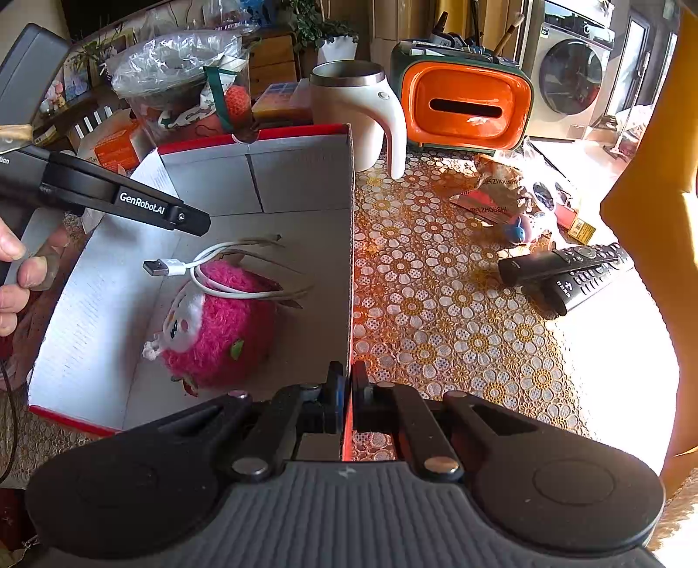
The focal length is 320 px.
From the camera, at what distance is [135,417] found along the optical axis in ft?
0.70

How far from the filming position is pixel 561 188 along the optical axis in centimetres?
33.3

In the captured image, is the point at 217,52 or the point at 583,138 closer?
the point at 217,52

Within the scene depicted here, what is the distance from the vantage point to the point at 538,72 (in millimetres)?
1118

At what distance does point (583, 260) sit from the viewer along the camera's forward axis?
10.65 inches

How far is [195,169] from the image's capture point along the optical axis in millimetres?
295

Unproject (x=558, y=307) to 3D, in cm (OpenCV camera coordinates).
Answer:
(20.2, 1.5, 26.3)

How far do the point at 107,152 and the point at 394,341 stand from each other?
0.56m

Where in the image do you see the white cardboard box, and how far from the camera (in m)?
[306, 184], 0.322 m

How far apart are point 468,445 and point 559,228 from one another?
363 millimetres

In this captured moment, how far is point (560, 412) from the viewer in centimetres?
21.5

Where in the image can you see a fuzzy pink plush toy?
(223, 323)

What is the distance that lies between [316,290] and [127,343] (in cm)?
18.0

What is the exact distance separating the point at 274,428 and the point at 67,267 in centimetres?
46.4

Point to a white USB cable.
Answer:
[192, 271]

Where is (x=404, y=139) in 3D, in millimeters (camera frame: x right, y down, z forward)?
(64, -166, 326)

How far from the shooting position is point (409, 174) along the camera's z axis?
1.282ft

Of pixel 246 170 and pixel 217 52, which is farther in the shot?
pixel 217 52

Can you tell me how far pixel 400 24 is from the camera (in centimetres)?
112.4
